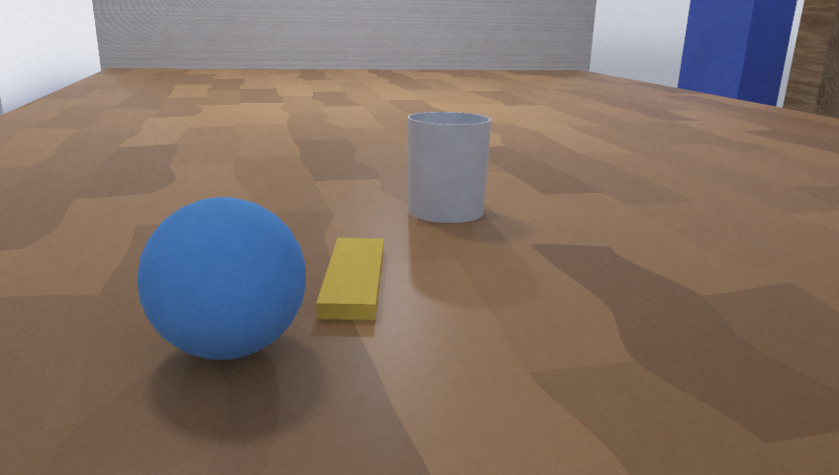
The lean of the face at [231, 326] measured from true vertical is 13 deg.
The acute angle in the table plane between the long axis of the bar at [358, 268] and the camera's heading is 1 deg.
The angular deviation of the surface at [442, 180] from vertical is 2 deg.
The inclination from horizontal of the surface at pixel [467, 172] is 88 deg.
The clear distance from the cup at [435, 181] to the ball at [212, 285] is 5.9 inches.
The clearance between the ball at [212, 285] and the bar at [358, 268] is 0.6 inches.
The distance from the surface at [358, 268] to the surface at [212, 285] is 4.1 inches.
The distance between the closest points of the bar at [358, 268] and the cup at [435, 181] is 2.3 inches.
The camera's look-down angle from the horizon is 19 deg.
